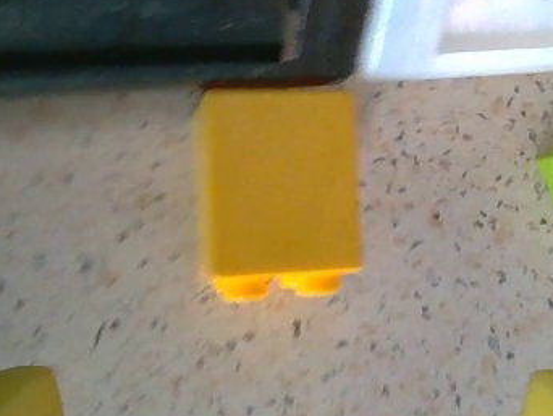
(1) How far are the black bin at (39,26) and the spot at (521,0) from each other? Roughly is fine.
Solution: Somewhere around 4 inches.
(2) How far are the yellow-orange lego at (278,185) and the spot at (246,65) from each other? Roughly is fine.
Solution: Somewhere around 1 inch.
(3) How far are the spot at (246,83) and the spot at (468,343) from each other? Roughly is fine.
Solution: Somewhere around 4 inches.
(4) How far are the spot at (122,305) and the spot at (351,152) from each other? Roughly is fine.
Solution: Somewhere around 3 inches.
(5) How far away does the yellow-orange lego at (278,185) sit from the point where this was shot? Roughly is fine.
Solution: The yellow-orange lego at (278,185) sits about 5 inches away.
(6) Tell me whether the spot at (351,152) is closer to the camera than the spot at (358,86).
Solution: yep
(7) Does the camera see the spot at (122,305) from a shorter distance than the spot at (246,65)?
Solution: nope
(8) Let me know the depth of the black bin at (39,26). Roughly is fine.
Solution: The camera is 4 inches from the black bin at (39,26).
